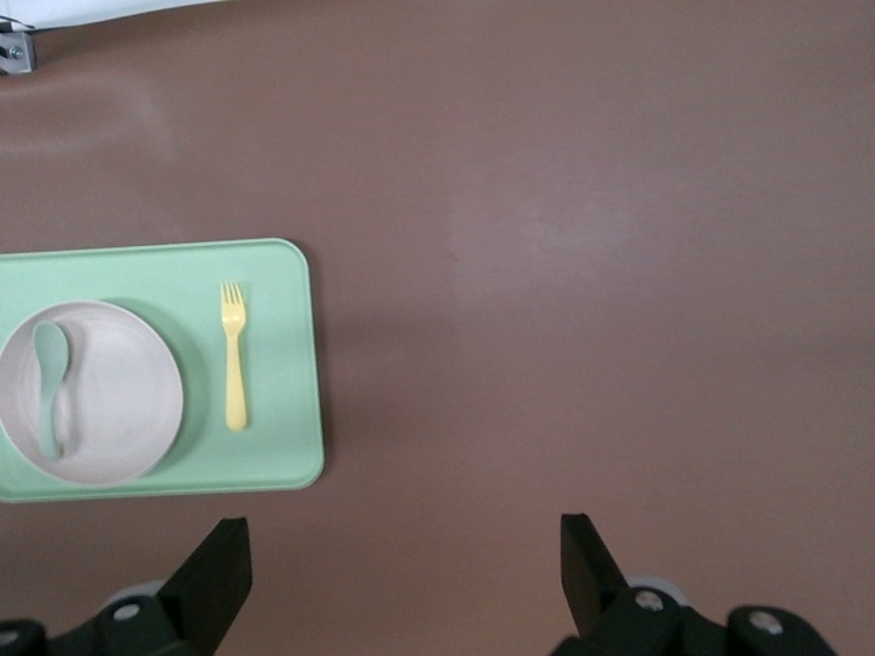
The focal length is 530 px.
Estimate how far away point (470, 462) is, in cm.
57.0
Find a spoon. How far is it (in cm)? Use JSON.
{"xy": [49, 340], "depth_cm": 55.6}
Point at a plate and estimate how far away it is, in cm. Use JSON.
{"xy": [119, 395], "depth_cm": 56.3}
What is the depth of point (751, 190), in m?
0.535
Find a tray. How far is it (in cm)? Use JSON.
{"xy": [166, 283], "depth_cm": 55.2}
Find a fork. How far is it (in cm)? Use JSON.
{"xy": [233, 297], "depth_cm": 55.2}
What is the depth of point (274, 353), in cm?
55.8
